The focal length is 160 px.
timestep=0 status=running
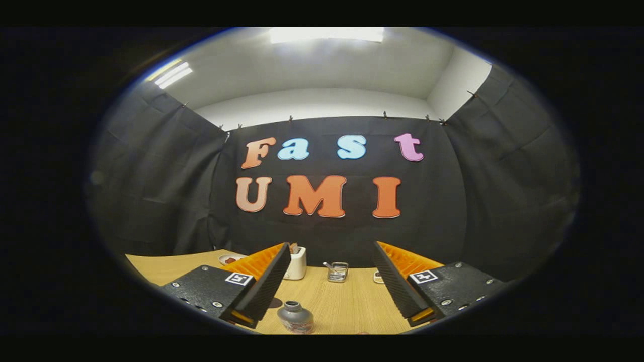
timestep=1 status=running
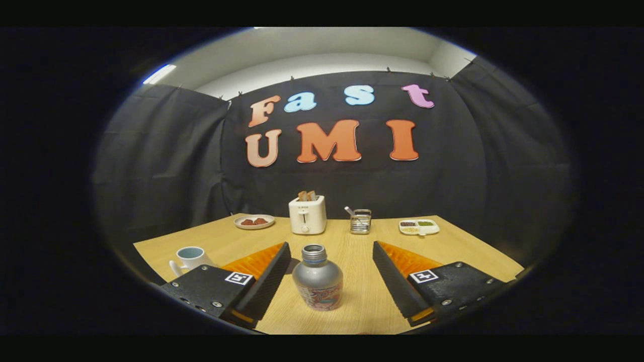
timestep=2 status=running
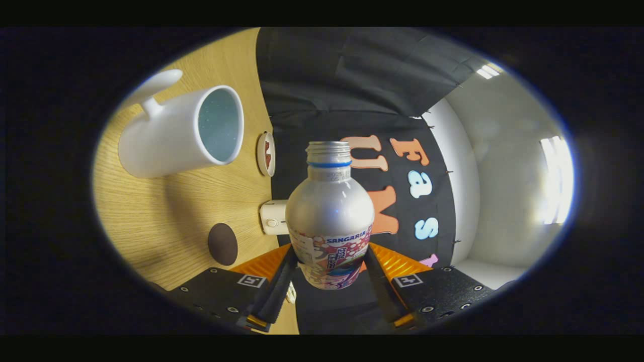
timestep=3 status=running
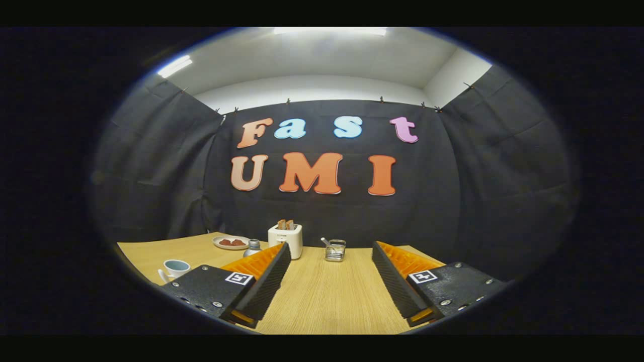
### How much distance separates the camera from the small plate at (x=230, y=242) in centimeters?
Somewhere near 71.4 cm.

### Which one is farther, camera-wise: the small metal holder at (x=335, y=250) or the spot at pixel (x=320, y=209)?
Farther: the spot at pixel (x=320, y=209)

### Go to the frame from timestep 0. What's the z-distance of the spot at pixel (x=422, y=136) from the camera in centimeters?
93.3 cm or so.

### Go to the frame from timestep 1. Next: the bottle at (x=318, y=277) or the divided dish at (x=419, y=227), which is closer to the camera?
The bottle is nearer.

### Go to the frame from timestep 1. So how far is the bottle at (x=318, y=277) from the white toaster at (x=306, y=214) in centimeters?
About 44.8 cm apart.

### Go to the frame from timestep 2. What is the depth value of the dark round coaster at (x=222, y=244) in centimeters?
It's 22.1 cm away.

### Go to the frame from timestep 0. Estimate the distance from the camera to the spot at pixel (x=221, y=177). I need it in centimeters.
106.8 cm.

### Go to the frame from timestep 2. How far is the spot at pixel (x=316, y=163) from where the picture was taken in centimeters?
Approximately 10.1 cm.

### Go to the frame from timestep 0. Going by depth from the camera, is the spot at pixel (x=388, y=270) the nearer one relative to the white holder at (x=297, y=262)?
yep

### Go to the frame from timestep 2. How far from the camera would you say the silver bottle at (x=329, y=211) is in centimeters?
About 9.7 cm from the camera.

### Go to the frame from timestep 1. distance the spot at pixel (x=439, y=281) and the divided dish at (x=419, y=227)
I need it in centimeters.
That's roughly 57.6 cm.

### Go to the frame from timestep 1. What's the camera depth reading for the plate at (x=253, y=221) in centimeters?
Estimated at 76.5 cm.

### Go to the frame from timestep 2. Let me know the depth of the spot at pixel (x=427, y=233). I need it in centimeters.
The spot at pixel (x=427, y=233) sits about 87.1 cm away.

